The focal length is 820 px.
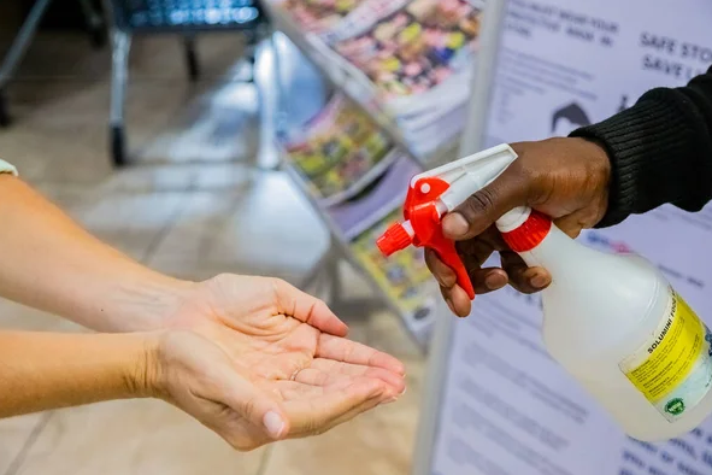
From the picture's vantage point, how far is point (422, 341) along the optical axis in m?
1.41

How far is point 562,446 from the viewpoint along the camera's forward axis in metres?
1.11

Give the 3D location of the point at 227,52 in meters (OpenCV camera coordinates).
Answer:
(-0.56, -0.80, 3.56)

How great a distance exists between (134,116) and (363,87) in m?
1.92

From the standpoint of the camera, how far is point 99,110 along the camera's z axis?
3090 mm

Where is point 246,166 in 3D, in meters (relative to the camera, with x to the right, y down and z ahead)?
(-0.36, -0.23, 2.71)

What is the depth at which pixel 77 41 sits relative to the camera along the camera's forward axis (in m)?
3.69

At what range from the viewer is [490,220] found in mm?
662

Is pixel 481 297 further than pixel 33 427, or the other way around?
pixel 33 427

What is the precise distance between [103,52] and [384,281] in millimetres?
2526

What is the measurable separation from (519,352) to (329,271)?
967 mm

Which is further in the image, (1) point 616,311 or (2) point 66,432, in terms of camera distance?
(2) point 66,432

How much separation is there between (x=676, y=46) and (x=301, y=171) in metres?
1.05

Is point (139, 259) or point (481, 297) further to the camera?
point (139, 259)

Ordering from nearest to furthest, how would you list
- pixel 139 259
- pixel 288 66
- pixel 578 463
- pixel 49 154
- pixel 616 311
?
pixel 616 311 < pixel 578 463 < pixel 139 259 < pixel 49 154 < pixel 288 66

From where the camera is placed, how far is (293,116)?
9.48 feet

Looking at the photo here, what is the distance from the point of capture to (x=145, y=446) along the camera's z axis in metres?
1.68

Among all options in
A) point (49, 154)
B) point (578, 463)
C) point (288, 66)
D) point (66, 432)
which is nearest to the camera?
point (578, 463)

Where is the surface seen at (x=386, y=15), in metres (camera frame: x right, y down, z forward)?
(0.05, -0.38, 1.40)

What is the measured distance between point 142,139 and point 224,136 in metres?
0.28

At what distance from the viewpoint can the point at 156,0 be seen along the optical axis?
2.55 m

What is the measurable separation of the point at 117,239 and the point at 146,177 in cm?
38

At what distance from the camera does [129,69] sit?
3.42 metres
